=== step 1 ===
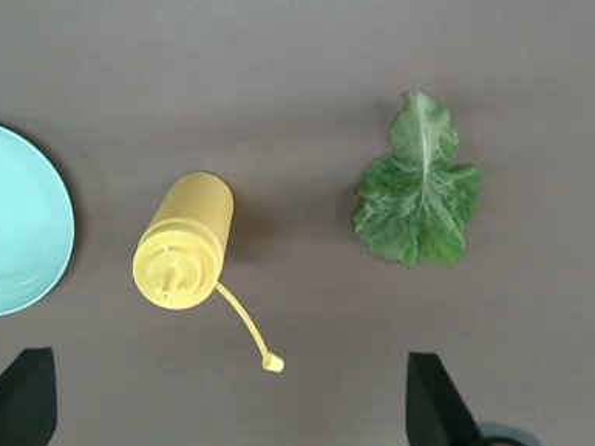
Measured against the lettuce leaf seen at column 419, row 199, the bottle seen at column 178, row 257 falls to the left in the image.
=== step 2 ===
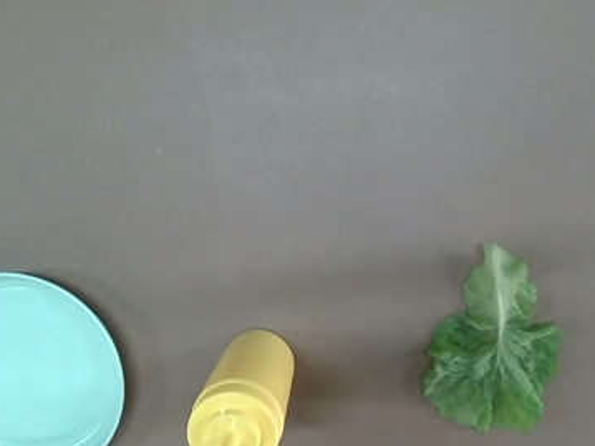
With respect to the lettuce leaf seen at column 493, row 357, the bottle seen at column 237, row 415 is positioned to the left in the frame.
